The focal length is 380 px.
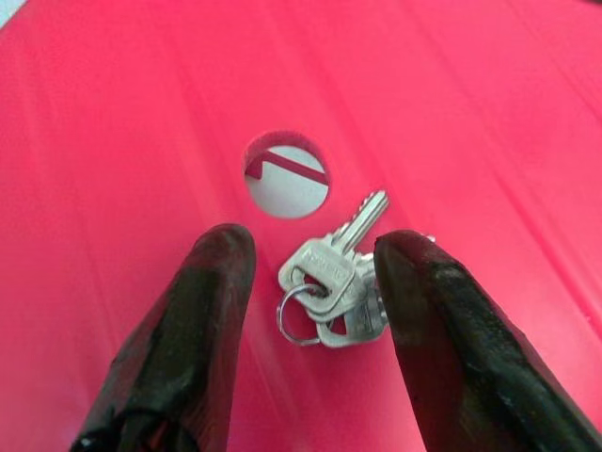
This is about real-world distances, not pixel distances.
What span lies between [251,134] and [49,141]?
0.069 metres

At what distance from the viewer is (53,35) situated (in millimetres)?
142

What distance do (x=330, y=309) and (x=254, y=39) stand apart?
10.5cm

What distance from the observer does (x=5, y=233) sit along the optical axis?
119mm

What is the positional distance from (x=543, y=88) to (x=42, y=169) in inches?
7.10

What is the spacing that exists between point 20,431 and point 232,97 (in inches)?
4.66

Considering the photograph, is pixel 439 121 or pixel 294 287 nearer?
pixel 294 287

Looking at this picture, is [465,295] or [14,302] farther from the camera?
[14,302]

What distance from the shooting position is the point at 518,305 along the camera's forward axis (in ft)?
0.375

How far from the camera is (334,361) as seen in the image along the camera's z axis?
0.348ft

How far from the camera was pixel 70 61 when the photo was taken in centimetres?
13.9

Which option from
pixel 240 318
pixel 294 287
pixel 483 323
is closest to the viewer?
pixel 483 323

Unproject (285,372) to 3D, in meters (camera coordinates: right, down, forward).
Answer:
(-0.004, 0.043, 0.105)

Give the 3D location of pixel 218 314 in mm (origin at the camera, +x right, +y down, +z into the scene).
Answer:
(-14, 16, 64)

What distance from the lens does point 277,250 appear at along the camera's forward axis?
0.118 m

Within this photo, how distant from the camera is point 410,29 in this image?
148 mm

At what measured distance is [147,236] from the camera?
4.72 inches

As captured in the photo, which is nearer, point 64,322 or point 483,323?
point 483,323

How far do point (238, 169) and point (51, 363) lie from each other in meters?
0.080

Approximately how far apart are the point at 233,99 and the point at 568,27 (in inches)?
5.28

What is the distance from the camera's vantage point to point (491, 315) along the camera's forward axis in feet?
0.201

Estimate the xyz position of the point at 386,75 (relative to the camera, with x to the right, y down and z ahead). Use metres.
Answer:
(0.032, -0.054, 0.141)

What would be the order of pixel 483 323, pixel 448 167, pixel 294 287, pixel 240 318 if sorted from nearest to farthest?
1. pixel 483 323
2. pixel 240 318
3. pixel 294 287
4. pixel 448 167
